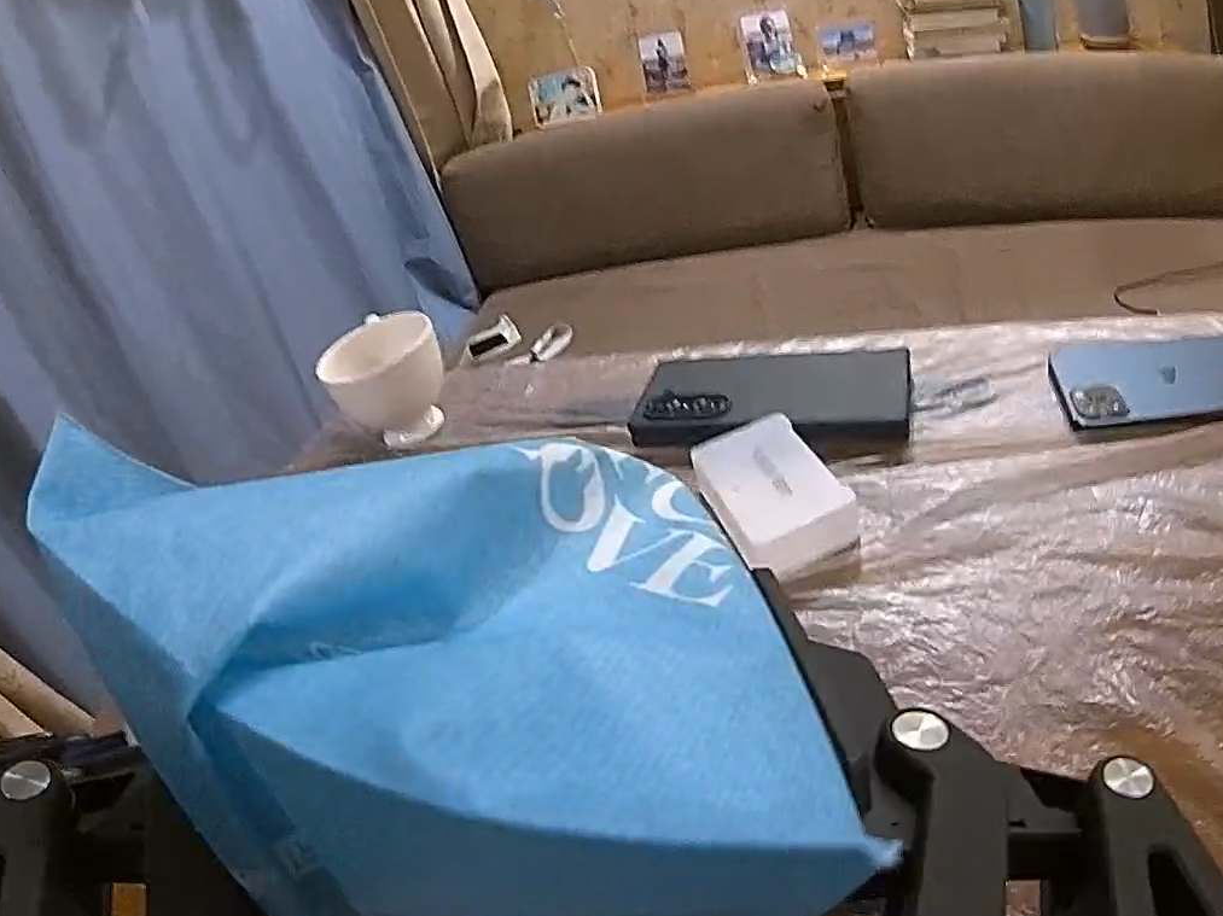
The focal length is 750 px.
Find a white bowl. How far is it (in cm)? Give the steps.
Location: (383, 372)
Endpoints: (346, 413), (439, 351)
Size in the image = √((439 − 346)² + (413 − 351)²) = 112 px
Real size ≈ 7.8 cm
Distance = focal length × real size ÷ size in the image = 750 × 7.8 ÷ 112 = 52.2 cm
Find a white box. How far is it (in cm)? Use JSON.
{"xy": [772, 492], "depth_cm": 34.0}
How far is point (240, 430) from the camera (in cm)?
124.4
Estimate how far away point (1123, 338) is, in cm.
36.9
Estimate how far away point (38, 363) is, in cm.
87.5
